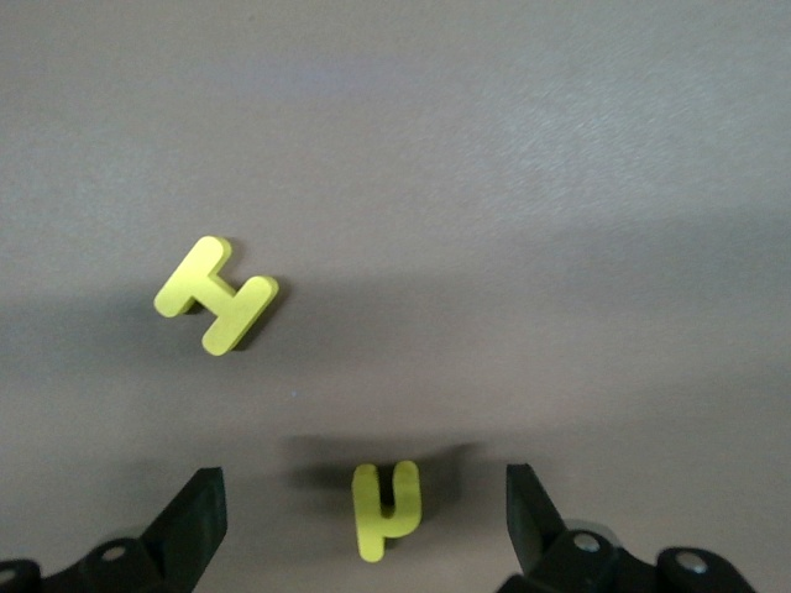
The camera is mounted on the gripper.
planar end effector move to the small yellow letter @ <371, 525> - right 0.2 cm / down 1.9 cm
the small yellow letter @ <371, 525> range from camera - 16.6 cm
